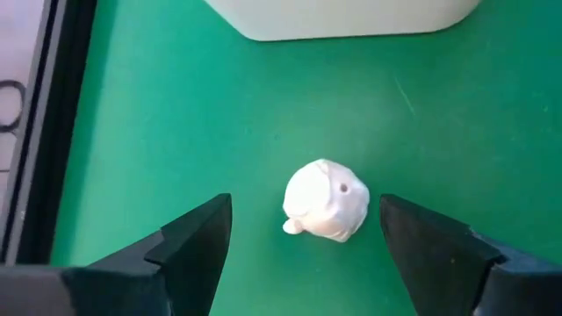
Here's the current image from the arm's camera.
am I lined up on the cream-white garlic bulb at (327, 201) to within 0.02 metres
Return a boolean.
True
